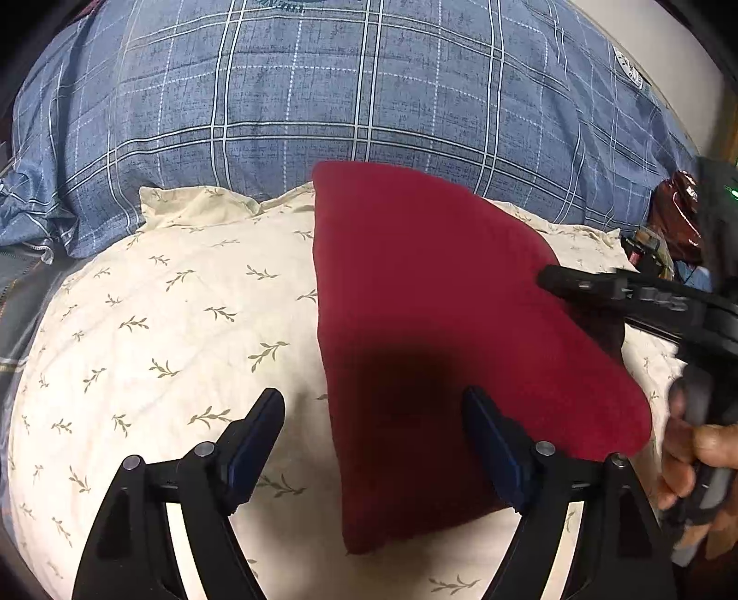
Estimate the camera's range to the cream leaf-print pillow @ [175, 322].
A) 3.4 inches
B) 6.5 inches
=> B
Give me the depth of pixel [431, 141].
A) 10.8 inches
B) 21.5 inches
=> A
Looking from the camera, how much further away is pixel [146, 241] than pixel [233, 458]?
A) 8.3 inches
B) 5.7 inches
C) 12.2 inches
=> B
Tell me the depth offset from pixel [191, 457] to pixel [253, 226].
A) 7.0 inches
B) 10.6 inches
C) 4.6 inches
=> A
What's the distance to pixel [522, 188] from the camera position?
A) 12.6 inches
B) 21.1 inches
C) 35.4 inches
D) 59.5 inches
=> A
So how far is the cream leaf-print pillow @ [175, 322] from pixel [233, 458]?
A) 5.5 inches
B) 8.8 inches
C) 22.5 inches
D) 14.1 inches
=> A
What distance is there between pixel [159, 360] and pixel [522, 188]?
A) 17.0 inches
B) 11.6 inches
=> A
